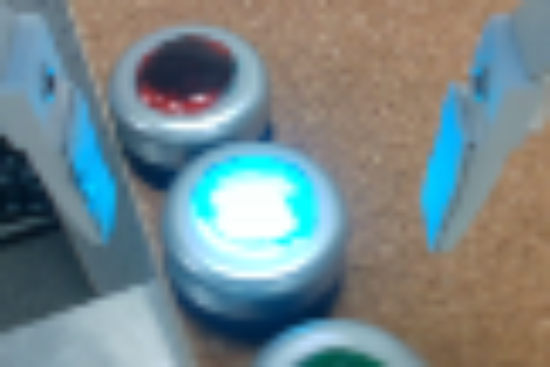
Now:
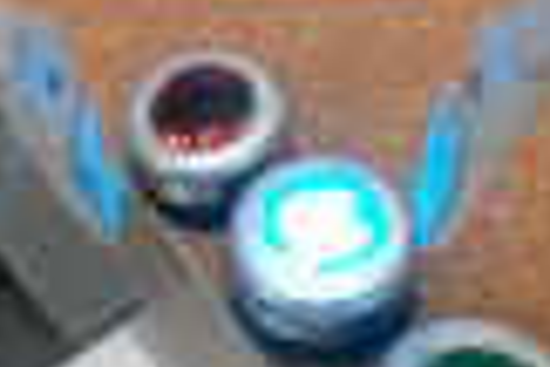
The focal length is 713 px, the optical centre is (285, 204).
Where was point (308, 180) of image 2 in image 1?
[255, 161]
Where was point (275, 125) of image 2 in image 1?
[249, 104]
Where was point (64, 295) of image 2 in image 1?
[104, 251]
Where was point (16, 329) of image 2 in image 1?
[55, 272]
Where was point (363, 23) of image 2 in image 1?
[380, 39]
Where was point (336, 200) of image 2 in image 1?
[273, 186]
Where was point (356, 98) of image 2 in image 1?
[348, 106]
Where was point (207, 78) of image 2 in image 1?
[200, 49]
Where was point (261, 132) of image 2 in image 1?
[233, 110]
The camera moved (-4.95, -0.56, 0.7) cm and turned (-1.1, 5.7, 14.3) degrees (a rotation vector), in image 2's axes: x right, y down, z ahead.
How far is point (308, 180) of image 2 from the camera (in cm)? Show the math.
In image 1: (255, 161)
Lens distortion: small
Corrected for the turn = (255, 161) rotated by (1.1, -5.7, -14.3) degrees = (172, 165)
Parallax in x = 172 - 308 = -136 px
Pixels from centre = 172 - 285 = -113 px
Depth = (focal length × move right - pixels from centre × move ahead) / parallax = (713 × (-4.95) - (-113) × 0.7) / (-136) = (-3529.35 - (-79.1)) / (-136) = -3450.25 / (-136) = 25.4 cm
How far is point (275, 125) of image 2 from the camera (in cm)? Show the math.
In image 1: (249, 104)
Lens distortion: small
Corrected for the turn = (249, 104) rotated by (1.1, -5.7, -14.3) degrees = (152, 110)
Parallax in x = 152 - 275 = -123 px
Pixels from centre = 152 - 285 = -133 px
Depth = (focal length × move right - pixels from centre × move ahead) / parallax = (713 × (-4.95) - (-133) × 0.7) / (-123) = (-3529.35 - (-93.1)) / (-123) = -3436.25 / (-123) = 27.9 cm
